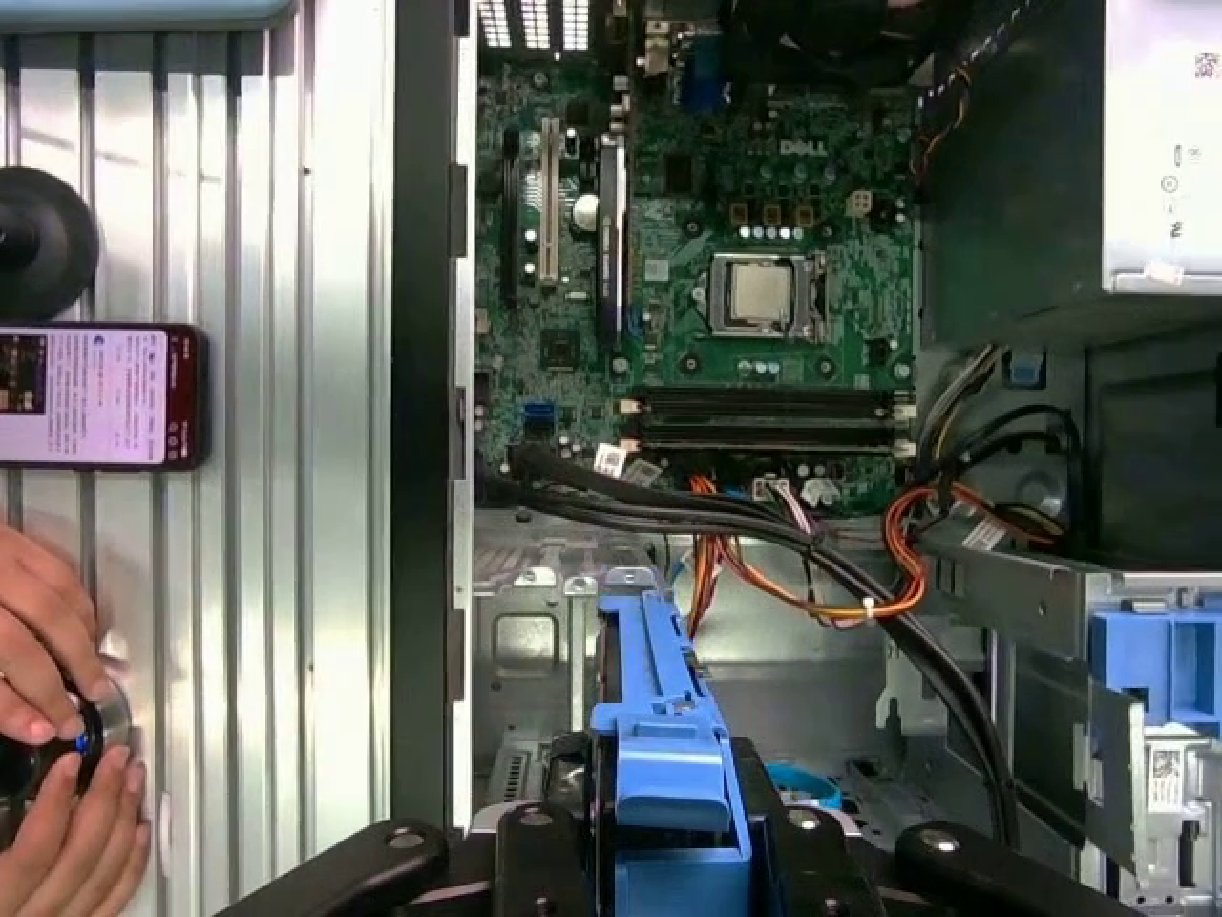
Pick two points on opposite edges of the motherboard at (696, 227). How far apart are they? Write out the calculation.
Real size: about 20.9 cm
Edges: (693, 472), (699, 80)
Apparent size = sqrt((699 - 693)^2 + (472 - 80)^2) = 392 px
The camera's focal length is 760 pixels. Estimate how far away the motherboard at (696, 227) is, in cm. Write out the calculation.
Distance from the camera = focal length * real size / apparent size = 760 * 20.9 / 392 = 40.5 cm
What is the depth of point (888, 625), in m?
0.341
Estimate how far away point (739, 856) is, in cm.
10.9
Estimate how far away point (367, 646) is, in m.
0.424
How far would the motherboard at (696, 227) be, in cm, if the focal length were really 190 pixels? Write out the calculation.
Distance from the camera = focal length * real size / apparent size = 190 * 20.9 / 392 = 10.1 cm
